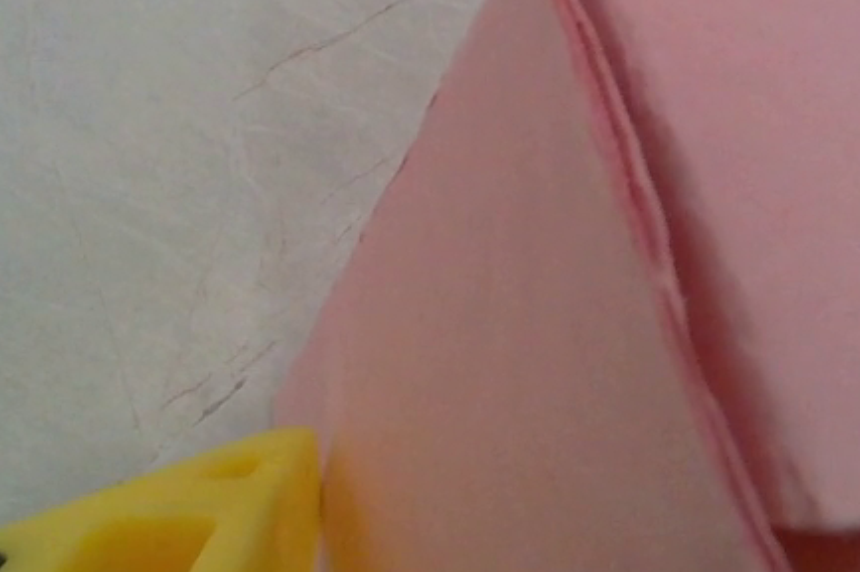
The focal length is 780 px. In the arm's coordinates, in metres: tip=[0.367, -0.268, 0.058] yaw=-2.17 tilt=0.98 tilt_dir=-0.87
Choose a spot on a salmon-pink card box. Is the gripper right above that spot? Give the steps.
Salmon-pink card box: pixel (509, 350)
Spot straight below the gripper: (444, 468)
Error right in the image ≈ -0.011 m, after correcting for the viewing angle (in raw pixels, the point is right of the landing spot)
Error up in the image ≈ 0.003 m
Image right, in the arm's axes = (cos(yaw), sin(yaw)) = (cos(-2.17), sin(-2.17)) = (-0.564, -0.826)
Image up, in the arm's axes = (-sin(yaw), cos(yaw)) = (0.826, -0.564)
Move = error right × image right + error up × image up = -0.011 × (-0.564, -0.826) + 0.003 × (0.826, -0.564) = (0.009, 0.007) m
Target = tip + move = (0.367, -0.268) + (0.009, 0.007) = (0.376, -0.261) m
Length of the move = √(0.009² + 0.007²) = 0.011 m
Lined up (within 0.02 m)? 0.011 < 0.02, so yes
